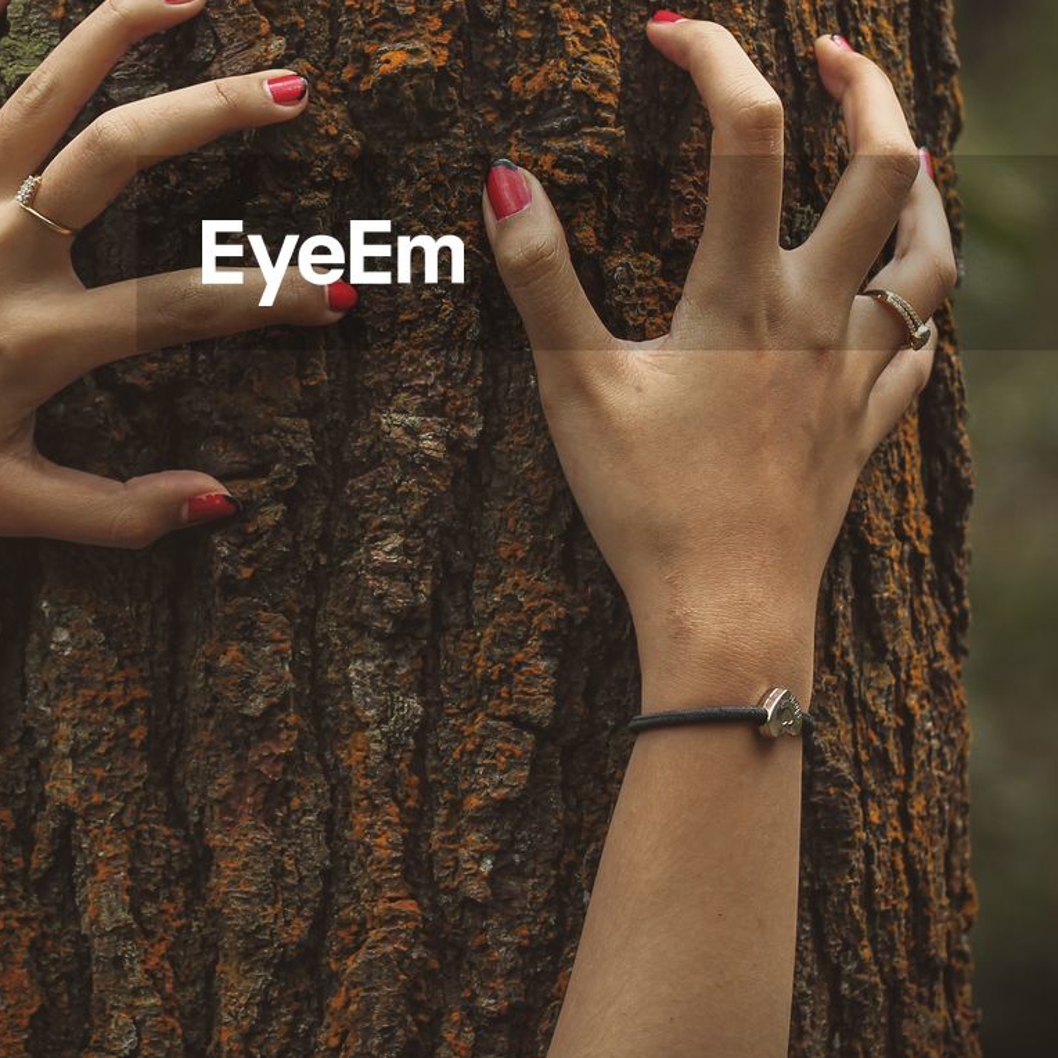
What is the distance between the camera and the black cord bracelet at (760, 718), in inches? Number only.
23.6

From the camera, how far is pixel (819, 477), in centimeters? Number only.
62.3

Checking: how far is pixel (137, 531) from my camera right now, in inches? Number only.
25.5

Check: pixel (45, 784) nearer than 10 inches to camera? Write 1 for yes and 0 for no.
0

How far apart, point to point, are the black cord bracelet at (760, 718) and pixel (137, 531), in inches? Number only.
8.5

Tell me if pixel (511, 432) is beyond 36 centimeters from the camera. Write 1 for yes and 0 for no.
1

